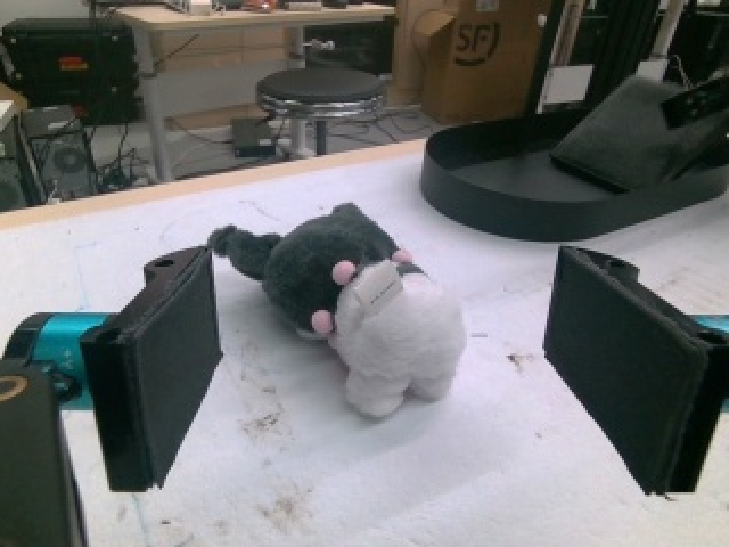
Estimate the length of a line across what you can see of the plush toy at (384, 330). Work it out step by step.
Real size ≈ 9.7 cm
Opposite edges: (295, 230), (442, 394)
Apparent size = sqrt((442 - 295)^2 + (394 - 230)^2) = 220 px
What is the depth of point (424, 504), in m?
0.17
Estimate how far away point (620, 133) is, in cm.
42.6
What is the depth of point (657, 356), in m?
0.07
